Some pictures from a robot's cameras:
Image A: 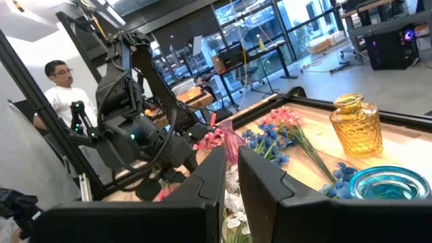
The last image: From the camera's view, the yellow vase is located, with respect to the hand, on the right.
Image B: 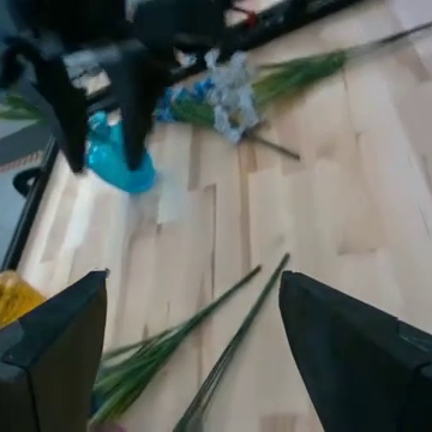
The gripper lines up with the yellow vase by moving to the left.
